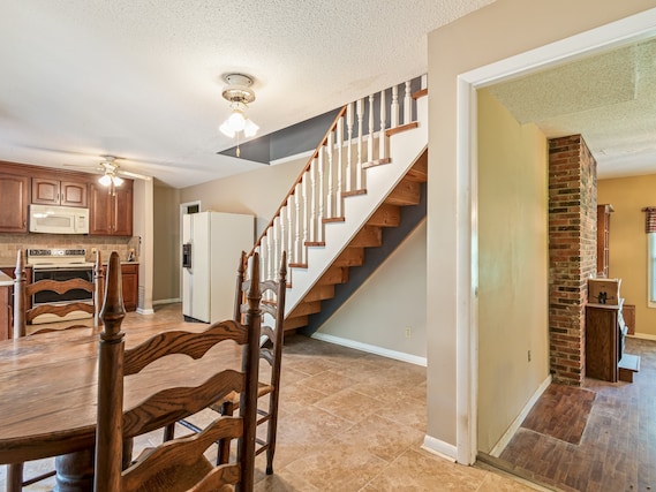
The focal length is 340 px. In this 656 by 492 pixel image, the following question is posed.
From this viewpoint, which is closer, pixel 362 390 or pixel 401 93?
pixel 362 390

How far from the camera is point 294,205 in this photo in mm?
3612

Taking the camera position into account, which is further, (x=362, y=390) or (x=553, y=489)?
(x=362, y=390)

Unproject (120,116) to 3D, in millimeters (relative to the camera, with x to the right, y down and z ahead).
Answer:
(-1961, -1220, 3194)

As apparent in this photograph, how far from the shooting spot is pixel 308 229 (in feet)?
11.4

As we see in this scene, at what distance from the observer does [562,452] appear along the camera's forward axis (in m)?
2.43

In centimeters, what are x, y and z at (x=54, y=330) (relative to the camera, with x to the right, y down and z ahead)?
(-161, 50, 199)

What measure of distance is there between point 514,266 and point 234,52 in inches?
99.7

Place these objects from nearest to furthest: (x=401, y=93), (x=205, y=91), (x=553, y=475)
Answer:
(x=553, y=475), (x=205, y=91), (x=401, y=93)

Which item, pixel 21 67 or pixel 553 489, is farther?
pixel 21 67

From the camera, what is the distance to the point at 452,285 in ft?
6.28

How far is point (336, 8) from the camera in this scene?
1.80 meters

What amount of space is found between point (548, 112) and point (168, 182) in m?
6.08

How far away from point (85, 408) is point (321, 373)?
2.54m

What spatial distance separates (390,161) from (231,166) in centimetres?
336

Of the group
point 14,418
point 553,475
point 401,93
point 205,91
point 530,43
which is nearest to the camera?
point 14,418

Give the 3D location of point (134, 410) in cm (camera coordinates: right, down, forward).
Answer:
(-42, 35, 73)

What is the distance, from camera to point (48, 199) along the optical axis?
520cm

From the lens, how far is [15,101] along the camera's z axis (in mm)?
2844

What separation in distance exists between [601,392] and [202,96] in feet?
15.0

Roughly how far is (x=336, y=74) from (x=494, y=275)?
1.80 m

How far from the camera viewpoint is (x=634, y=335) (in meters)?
5.49

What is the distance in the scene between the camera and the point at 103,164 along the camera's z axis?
181 inches
